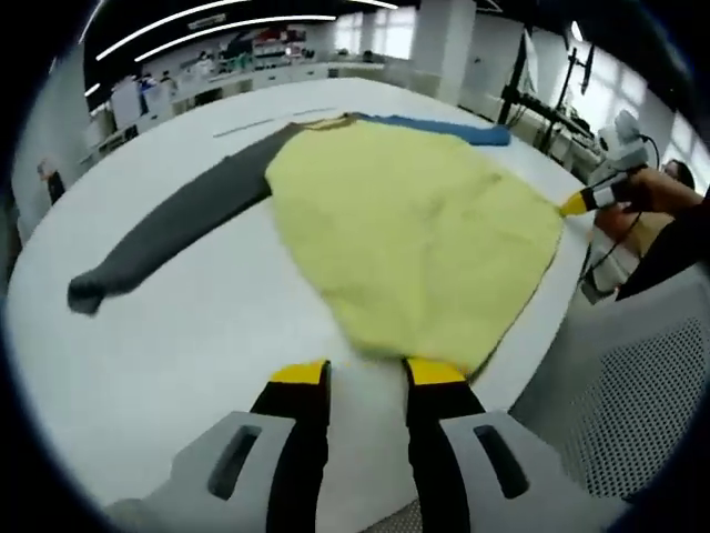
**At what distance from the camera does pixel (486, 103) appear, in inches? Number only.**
135

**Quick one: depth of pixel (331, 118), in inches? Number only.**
16

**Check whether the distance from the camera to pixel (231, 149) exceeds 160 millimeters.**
Yes.

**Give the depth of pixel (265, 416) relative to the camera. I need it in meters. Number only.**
0.06

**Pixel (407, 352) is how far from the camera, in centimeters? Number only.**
13

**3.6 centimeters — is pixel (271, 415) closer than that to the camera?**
No.

